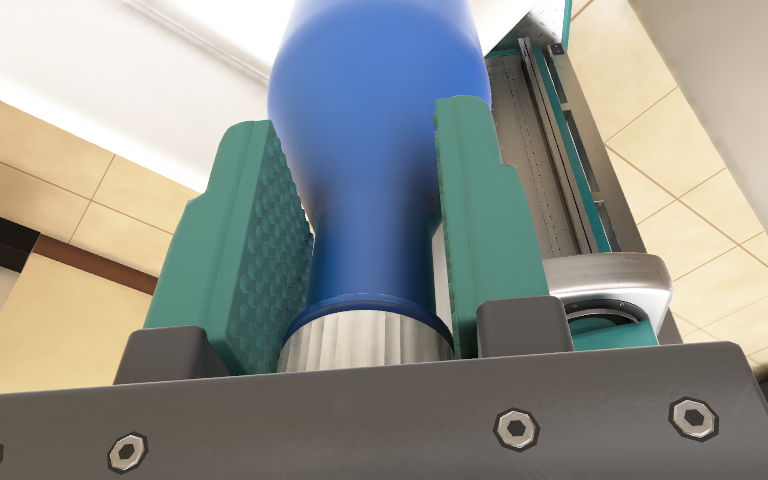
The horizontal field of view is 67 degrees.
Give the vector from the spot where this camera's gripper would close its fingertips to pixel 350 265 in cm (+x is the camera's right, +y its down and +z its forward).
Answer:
(-0.2, 1.9, -2.3)

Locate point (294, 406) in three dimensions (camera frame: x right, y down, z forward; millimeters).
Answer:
(-10, 19, 67)

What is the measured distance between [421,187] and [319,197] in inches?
0.90

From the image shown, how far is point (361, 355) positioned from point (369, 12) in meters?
0.094

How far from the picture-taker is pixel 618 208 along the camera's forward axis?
3.196 ft

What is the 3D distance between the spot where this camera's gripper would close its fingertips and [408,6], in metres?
0.051

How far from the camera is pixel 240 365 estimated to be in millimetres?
90

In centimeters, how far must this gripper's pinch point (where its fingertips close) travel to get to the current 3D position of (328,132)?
1.4

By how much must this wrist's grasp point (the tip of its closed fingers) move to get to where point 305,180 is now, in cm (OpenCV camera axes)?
(-1.5, 0.0, 0.7)

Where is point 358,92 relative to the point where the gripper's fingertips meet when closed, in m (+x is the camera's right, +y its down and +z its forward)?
(-0.002, -0.020, 0.005)

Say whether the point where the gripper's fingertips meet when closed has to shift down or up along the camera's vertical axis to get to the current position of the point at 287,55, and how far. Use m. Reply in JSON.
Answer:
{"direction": "up", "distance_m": 0.035}

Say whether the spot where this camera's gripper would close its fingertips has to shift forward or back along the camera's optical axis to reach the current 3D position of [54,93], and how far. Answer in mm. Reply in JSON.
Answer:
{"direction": "forward", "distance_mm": 284}

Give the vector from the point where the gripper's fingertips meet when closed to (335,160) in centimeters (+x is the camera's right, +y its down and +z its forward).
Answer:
(-0.7, -0.4, -0.1)

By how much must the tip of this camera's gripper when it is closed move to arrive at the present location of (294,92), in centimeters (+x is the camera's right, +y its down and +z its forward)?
(-1.9, -2.3, 1.6)

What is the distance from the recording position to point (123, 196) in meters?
1.878

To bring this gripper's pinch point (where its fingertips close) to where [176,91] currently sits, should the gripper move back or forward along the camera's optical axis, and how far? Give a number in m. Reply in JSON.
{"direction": "forward", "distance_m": 0.362}

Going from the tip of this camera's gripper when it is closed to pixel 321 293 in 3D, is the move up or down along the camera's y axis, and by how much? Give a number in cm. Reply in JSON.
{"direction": "down", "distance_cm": 2.4}

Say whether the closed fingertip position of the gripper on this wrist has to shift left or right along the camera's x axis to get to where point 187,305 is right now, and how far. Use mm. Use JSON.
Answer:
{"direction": "left", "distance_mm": 26}

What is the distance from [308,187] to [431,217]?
0.097ft

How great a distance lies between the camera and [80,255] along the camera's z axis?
6.730ft
